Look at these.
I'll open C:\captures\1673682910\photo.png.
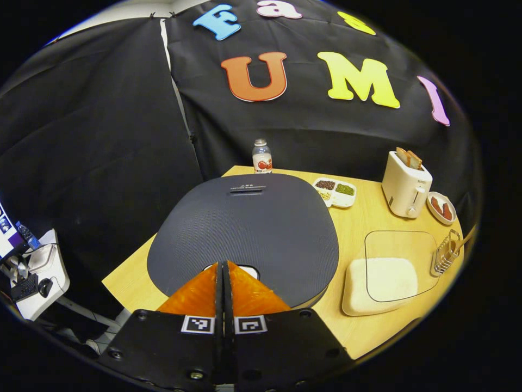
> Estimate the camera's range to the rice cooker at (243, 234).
6.8 inches.
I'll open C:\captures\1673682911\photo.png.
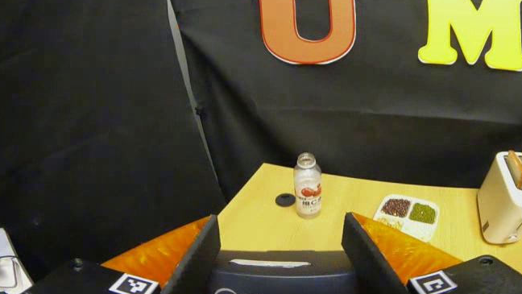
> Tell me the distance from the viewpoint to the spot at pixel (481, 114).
20.5 inches.
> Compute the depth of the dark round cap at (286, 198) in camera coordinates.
25.2 inches.
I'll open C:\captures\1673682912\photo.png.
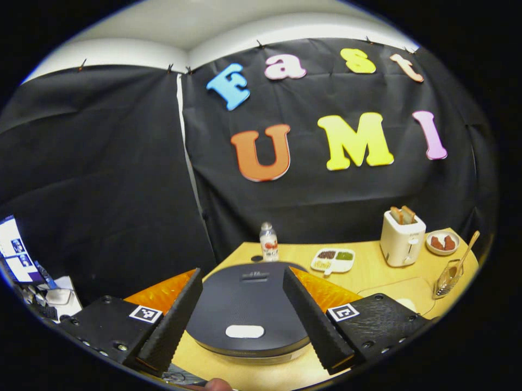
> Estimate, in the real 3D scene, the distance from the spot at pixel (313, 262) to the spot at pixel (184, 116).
44.6 inches.
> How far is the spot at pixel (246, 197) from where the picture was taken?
34.5 inches.
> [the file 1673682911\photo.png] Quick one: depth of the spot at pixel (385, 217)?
20.5 inches.
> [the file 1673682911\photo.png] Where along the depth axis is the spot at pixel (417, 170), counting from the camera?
27.0 inches.
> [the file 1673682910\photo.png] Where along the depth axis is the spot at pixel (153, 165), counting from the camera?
30.7 inches.
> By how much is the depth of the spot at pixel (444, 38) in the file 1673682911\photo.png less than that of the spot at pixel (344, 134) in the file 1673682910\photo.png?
6.5 inches.
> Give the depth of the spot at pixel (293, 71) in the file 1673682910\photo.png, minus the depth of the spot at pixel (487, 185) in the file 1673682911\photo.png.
4.8 inches.
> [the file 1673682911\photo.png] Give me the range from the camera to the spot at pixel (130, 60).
27.9 inches.
